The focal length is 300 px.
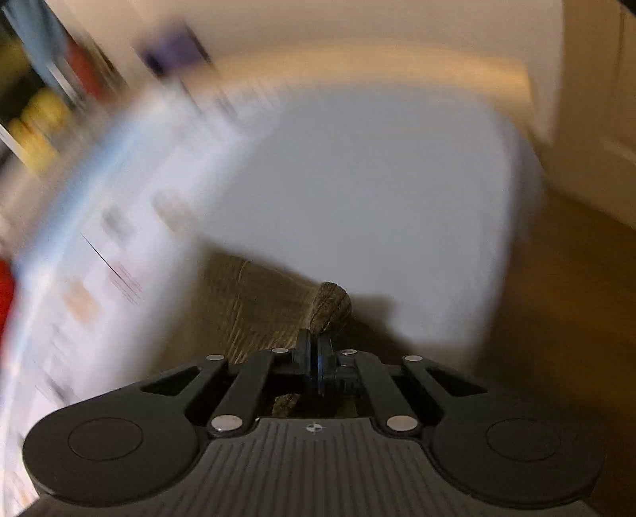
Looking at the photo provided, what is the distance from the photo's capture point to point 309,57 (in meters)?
0.437

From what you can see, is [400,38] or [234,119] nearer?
[234,119]

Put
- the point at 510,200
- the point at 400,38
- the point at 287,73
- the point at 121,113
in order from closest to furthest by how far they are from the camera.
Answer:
the point at 510,200 → the point at 287,73 → the point at 400,38 → the point at 121,113

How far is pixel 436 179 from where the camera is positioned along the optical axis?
27.5 centimetres

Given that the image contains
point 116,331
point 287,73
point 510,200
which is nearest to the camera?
point 510,200

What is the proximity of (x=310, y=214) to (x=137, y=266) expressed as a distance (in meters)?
0.314

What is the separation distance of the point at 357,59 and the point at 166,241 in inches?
16.49

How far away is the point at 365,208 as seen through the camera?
0.288m

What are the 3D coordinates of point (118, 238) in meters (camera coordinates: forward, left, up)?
(0.490, 0.385, 0.058)

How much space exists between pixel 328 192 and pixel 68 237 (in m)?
0.773

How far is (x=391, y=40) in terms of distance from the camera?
0.638m

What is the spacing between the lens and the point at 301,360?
0.326 ft

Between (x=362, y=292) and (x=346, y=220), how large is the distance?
0.078 meters

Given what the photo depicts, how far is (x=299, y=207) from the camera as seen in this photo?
12.62 inches

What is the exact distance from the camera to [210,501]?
35 millimetres

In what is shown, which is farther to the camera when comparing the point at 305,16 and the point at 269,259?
the point at 305,16

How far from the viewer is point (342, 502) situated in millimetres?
37

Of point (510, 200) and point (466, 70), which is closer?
point (510, 200)

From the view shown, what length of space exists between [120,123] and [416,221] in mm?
1257

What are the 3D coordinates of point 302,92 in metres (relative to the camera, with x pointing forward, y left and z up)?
(0.442, 0.022, 0.296)

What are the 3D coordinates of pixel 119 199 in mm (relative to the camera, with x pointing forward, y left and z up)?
(562, 449, 156)

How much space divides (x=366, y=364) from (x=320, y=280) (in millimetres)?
183

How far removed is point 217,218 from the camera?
36.6cm
